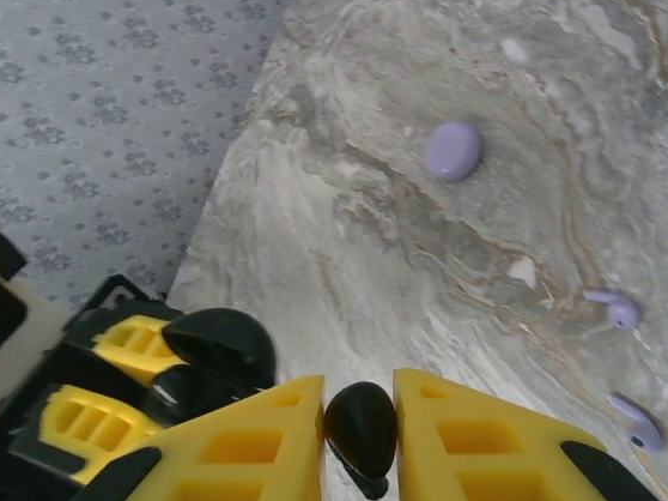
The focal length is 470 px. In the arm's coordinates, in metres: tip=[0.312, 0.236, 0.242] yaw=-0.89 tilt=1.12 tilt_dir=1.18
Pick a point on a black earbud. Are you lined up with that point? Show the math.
Black earbud: at (362, 424)
Where the gripper would land if it went straight down: (360, 393)
Offset right in the image ≈ 0.004 m
Offset up in the image ≈ -0.006 m
Image right, in the arm's axes = (cos(yaw), sin(yaw)) = (cos(-0.89), sin(-0.89)) = (0.629, -0.777)
Image up, in the arm's axes = (-sin(yaw), cos(yaw)) = (0.777, 0.629)
Move = offset right × image right + offset up × image up = 0.004 × (0.629, -0.777) + (-0.006) × (0.777, 0.629) = (-0.002, -0.007) m
Target = tip + move = (0.312, 0.236) + (-0.002, -0.007) = (0.310, 0.229) m
Distance to move = √((-0.002)² + (-0.007)²) = 0.007 m
Lined up (within 0.02 m)? 0.007 < 0.02, so yes
